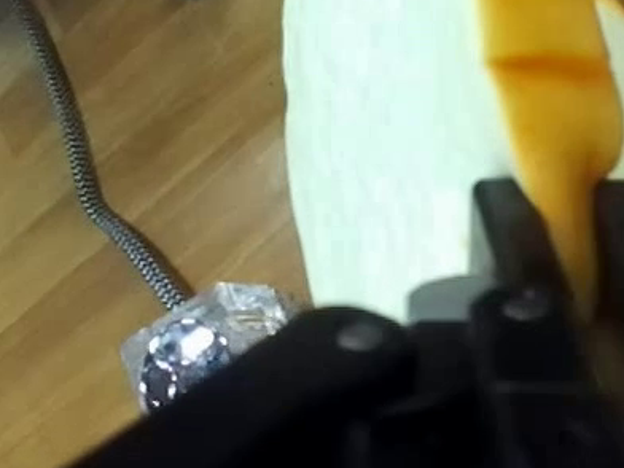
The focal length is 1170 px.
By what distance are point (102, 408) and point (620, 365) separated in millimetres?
304

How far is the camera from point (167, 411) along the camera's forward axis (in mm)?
111

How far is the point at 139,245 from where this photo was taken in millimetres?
414

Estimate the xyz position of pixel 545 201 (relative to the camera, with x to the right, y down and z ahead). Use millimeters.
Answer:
(32, -4, 158)

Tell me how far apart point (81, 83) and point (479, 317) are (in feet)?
1.12

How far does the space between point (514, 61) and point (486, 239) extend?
0.03 metres

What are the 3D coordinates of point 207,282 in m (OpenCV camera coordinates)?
(-0.035, 0.016, 0.406)

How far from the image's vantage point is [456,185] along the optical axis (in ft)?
0.56

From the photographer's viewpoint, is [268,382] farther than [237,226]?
No

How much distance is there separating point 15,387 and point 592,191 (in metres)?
0.33

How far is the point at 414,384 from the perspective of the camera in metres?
0.12

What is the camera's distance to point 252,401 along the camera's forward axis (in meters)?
0.11

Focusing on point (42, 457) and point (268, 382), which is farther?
point (42, 457)

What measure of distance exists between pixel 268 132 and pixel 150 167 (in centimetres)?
5.2

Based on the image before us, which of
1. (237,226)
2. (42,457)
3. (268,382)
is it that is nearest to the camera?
(268,382)

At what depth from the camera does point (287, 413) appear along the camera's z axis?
0.359 feet

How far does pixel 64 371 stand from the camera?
43.9 cm

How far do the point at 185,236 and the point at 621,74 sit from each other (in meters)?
0.17

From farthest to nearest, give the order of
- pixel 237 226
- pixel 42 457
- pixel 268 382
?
pixel 42 457 > pixel 237 226 > pixel 268 382

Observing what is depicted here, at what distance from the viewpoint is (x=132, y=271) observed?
16.68 inches

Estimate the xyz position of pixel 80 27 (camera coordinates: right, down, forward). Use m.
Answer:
(-0.089, -0.080, 0.448)

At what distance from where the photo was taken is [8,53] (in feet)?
1.53
